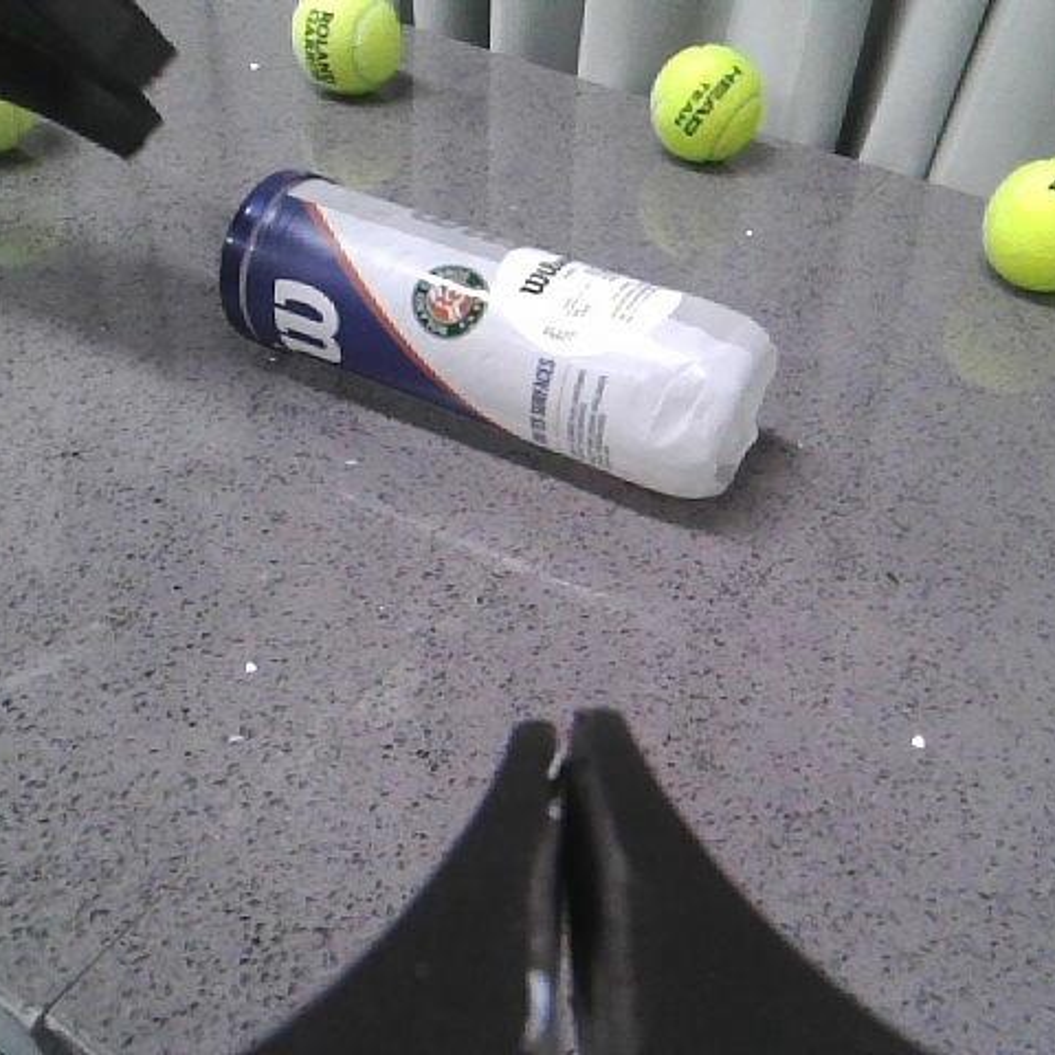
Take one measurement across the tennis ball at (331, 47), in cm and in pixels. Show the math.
Real span ≈ 6.6 cm
Opposite edges: (293, 47), (401, 47)
Apparent span = 401 - 293 = 108 px
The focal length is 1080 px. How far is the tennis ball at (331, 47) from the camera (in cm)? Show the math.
Depth = focal length · real span / apparent span = 1080 · 6.6 / 108 = 66.0 cm
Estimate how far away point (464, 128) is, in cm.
67.6
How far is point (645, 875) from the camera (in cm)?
8.0
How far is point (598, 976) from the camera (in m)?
0.08
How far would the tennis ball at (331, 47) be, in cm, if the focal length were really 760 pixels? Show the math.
Depth = focal length · real span / apparent span = 760 · 6.6 / 108 = 46.4 cm
